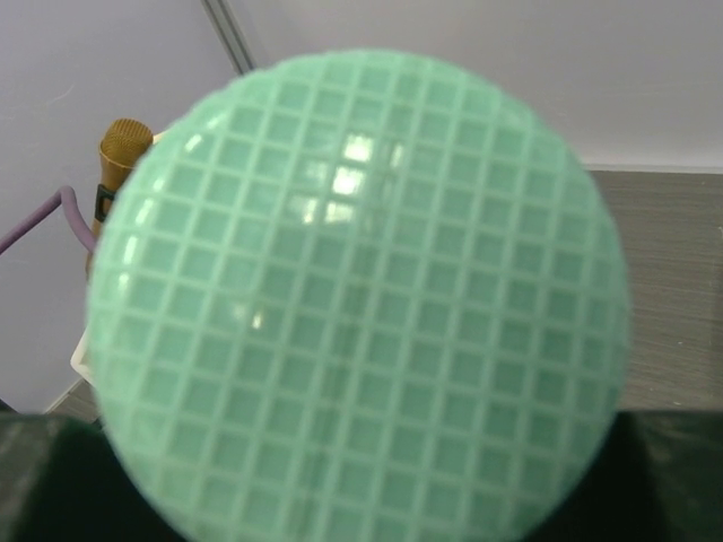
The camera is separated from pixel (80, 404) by 648 mm.
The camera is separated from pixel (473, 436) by 33 mm.
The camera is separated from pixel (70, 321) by 741 mm.
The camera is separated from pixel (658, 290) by 469 mm.
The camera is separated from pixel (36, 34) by 650 mm.
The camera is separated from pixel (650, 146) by 613 mm.
